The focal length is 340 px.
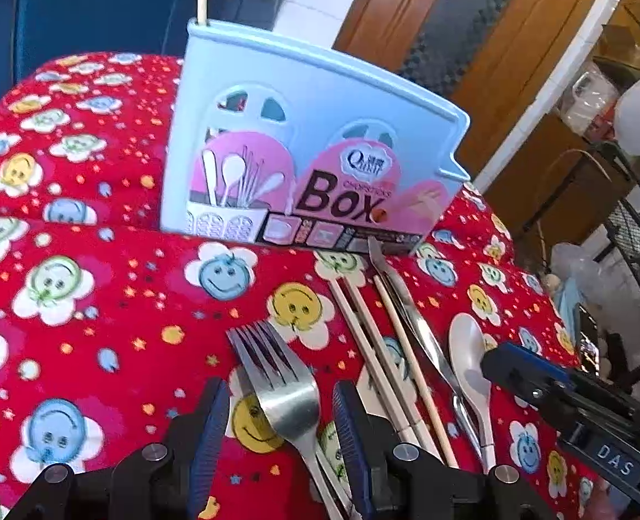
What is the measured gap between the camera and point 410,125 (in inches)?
6.47

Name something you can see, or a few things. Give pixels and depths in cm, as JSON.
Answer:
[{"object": "white spoon", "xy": [472, 358], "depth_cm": 17.8}, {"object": "table knife", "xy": [414, 319], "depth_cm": 19.3}, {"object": "red smiley tablecloth", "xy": [16, 308], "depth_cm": 10.6}, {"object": "steel fork", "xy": [287, 396], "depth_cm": 12.4}]

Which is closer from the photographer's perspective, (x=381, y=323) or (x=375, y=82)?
(x=375, y=82)

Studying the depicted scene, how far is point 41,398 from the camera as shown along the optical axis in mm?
91

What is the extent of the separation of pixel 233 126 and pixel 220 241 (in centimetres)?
6.6

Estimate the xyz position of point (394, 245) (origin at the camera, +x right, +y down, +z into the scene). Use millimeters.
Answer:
(52, -11, 237)

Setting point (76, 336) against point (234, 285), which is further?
point (234, 285)

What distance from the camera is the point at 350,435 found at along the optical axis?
8.4cm

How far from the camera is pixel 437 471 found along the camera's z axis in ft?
0.215

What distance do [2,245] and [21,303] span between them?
42 millimetres

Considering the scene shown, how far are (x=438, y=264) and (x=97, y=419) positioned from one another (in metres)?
0.241

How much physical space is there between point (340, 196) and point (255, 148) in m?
0.057

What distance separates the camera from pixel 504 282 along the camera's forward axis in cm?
28.5

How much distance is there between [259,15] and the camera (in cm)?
109.7

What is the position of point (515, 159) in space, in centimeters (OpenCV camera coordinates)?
(83.8, -45.0, 124.7)

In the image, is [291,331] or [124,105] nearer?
[291,331]

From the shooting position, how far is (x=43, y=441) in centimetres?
8.1

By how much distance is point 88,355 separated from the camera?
11.2 centimetres
